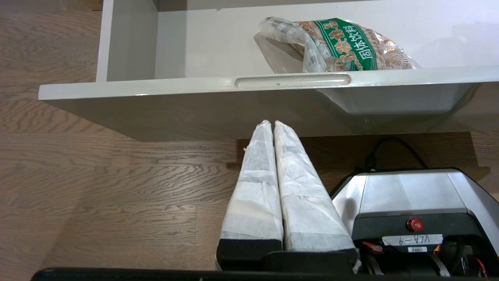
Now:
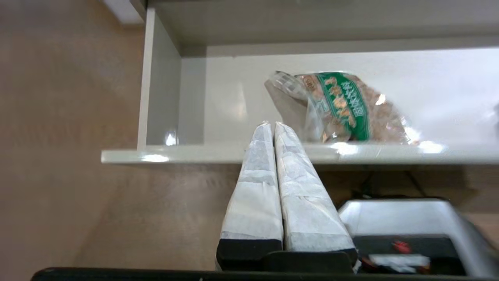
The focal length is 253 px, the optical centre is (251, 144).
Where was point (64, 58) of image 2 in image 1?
[36, 37]
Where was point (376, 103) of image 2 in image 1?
[385, 49]
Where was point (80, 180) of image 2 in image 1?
[52, 168]
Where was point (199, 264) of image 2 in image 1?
[185, 257]
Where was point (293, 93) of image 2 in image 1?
[287, 37]
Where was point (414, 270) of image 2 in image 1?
[429, 251]
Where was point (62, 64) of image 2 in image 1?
[34, 43]
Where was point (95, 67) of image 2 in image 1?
[71, 46]
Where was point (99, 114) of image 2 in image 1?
hidden
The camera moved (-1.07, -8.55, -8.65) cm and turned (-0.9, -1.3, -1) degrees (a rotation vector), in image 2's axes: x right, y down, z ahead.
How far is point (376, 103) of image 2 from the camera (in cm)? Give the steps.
Same point in image 1: (385, 49)
Lens distortion: small
Corrected for the turn = (385, 49) rotated by (0.9, 1.3, 1) degrees = (395, 46)
Disparity in y = 46 - 103 = -57 px
Pixels from centre = 46 - 144 = -98 px
Depth = (focal length × move down - pixels from centre × move ahead) / disparity = (253 × (-8.55) - (-98) × (-8.65)) / (-57) = (-2163.15 - 847.7) / (-57) = -3010.85 / (-57) = 52.8 cm
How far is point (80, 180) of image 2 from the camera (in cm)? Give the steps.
Same point in image 1: (52, 168)
Lens distortion: small
Corrected for the turn = (52, 168) rotated by (0.9, 1.3, 1) degrees = (61, 160)
Disparity in y = 160 - 180 = -20 px
Pixels from centre = 160 - 144 = 16 px
Depth = (focal length × move down - pixels from centre × move ahead) / disparity = (253 × (-8.55) - 16 × (-8.65)) / (-20) = (-2163.15 - (-138.4)) / (-20) = -2024.75 / (-20) = 101.2 cm
